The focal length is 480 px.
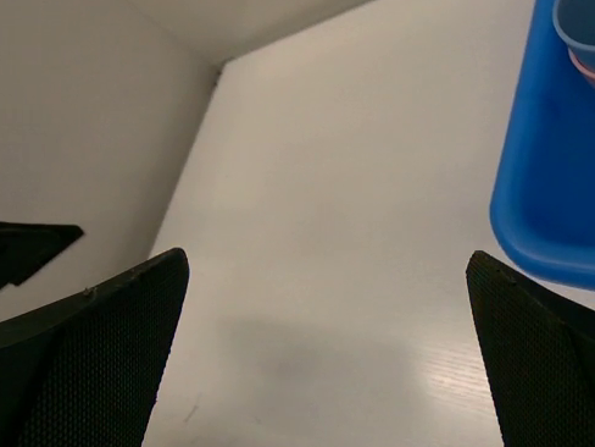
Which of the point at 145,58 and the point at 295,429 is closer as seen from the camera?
the point at 295,429

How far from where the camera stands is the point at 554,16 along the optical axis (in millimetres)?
274

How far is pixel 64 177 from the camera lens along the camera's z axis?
0.852 m

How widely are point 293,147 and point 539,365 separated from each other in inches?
25.04

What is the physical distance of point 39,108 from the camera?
82.7 centimetres

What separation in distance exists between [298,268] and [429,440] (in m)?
0.259

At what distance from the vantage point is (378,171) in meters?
0.562

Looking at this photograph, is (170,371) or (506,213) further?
(170,371)

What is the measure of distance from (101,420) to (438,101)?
511mm

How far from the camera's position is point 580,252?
228 mm

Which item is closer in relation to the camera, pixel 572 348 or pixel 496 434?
pixel 572 348

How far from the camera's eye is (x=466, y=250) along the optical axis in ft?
1.445

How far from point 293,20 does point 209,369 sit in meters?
0.600

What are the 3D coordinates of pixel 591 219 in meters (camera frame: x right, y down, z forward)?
(0.215, -0.003, 0.328)

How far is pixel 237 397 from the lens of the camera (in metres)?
0.583

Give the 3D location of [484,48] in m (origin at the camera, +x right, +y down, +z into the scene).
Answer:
(0.214, -0.200, 0.519)

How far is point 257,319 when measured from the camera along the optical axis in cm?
61.3

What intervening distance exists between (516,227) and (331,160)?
0.392 meters

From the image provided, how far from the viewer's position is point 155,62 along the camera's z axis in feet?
3.167

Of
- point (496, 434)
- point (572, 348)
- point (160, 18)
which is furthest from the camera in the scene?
point (160, 18)

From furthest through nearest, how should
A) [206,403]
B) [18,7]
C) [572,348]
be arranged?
[18,7] → [206,403] → [572,348]

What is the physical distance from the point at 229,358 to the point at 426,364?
0.282 metres

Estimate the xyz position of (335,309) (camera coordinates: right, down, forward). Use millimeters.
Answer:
(43, 94, 528)
